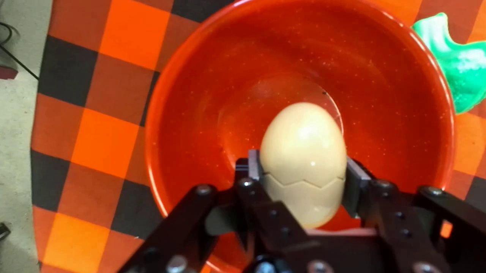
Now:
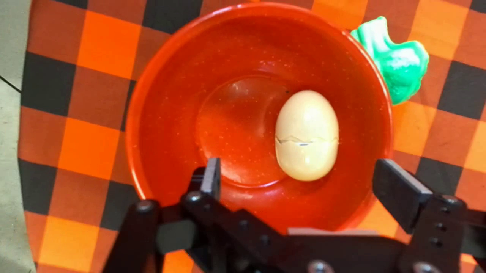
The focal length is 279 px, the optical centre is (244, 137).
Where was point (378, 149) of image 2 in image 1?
[434, 165]
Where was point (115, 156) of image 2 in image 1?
[132, 152]
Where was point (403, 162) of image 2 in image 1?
[454, 181]
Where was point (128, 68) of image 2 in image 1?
[153, 58]
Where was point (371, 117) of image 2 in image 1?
[427, 126]
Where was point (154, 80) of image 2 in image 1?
[181, 70]
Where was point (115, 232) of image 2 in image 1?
[126, 234]
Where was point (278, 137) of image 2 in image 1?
moved
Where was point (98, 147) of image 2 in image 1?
[114, 142]
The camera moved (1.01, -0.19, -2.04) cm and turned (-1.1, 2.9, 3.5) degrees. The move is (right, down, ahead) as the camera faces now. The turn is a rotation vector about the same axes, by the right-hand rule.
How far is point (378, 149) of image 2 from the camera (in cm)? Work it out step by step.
In image 1: (434, 165)
Lens distortion: small
With the camera's turn undone = (434, 165) rotated by (1.1, -2.9, -3.5) degrees = (415, 148)
Shift in x = 415 - 378 = 37 px
Pixels from centre = 415 - 244 = 171 px
Depth = (focal length * move right - pixels from centre * move ahead) / shift = (279 * 1.01 - 171 * (-2.04)) / 37 = (281.79 - (-348.84)) / 37 = 630.63 / 37 = 17.0 cm
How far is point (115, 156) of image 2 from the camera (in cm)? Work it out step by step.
In image 1: (132, 152)
Lens distortion: small
With the camera's turn undone = (132, 152) rotated by (1.1, -2.9, -3.5) degrees = (116, 154)
Shift in y = 154 - 156 = -2 px, too small to triangulate
Estimated depth: about 21.4 cm
